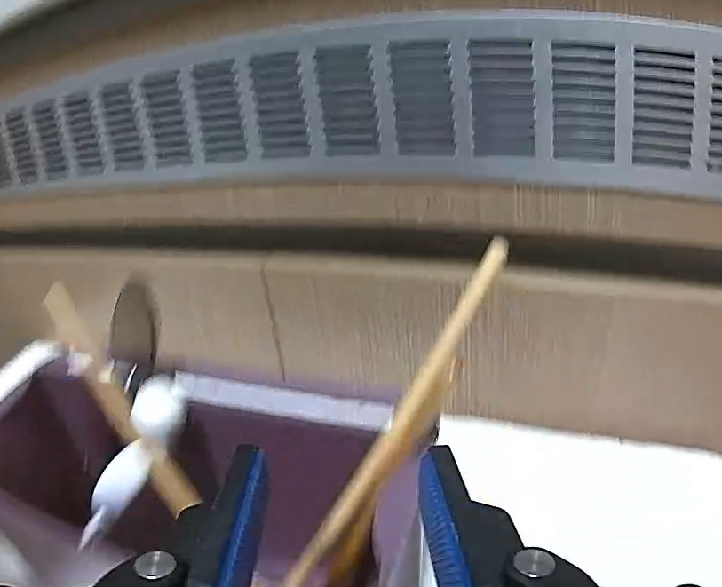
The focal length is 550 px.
- Which one is more distant from the lens: the spot at [291, 106] or the spot at [495, 421]?
- the spot at [495, 421]
- Give the depth of the spot at [37, 228] relative to the camera.
- 39.0 cm
- Give the 3D distance separating the spot at [69, 205] and the spot at [353, 424].
- 29.3 cm
